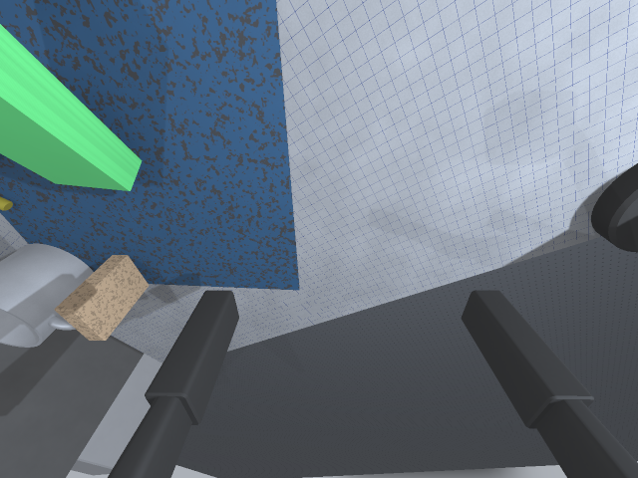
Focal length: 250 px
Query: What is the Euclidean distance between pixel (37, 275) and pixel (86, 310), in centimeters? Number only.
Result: 8.0
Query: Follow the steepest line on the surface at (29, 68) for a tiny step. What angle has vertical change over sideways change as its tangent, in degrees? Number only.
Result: 90
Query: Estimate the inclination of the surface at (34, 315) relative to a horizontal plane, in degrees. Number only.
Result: 90
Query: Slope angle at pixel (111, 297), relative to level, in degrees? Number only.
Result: 90
